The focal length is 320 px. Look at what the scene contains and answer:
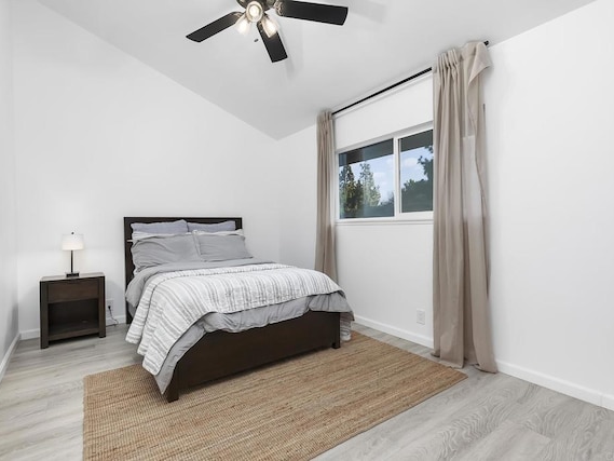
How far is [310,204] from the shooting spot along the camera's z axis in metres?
4.13

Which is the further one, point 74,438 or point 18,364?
point 18,364

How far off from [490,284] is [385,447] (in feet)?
4.67

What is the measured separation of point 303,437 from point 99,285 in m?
2.39

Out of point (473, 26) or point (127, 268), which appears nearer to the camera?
point (473, 26)

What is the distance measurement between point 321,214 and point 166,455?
2.72 meters

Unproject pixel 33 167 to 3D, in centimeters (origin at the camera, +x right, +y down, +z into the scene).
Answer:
(-263, -60, 302)

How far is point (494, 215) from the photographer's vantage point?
7.80 ft

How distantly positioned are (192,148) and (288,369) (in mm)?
2902

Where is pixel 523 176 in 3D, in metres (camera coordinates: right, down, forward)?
(1.46, -0.36, 2.24)

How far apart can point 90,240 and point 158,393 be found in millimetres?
2088

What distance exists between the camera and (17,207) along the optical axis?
294cm

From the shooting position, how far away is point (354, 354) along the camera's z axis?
263 cm

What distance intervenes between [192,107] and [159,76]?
0.48 m

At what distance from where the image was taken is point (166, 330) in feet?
6.30

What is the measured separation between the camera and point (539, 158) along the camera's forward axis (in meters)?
2.17

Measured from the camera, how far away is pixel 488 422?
5.72ft

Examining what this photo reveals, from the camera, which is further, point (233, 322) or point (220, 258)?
point (220, 258)

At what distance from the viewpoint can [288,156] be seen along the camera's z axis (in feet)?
14.7

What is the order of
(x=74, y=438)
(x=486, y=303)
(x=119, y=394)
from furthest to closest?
(x=486, y=303) > (x=119, y=394) > (x=74, y=438)

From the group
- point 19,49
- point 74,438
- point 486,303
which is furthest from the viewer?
point 19,49

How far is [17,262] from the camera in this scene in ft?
9.64

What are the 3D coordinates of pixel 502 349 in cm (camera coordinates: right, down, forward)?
(138, 84, 234)
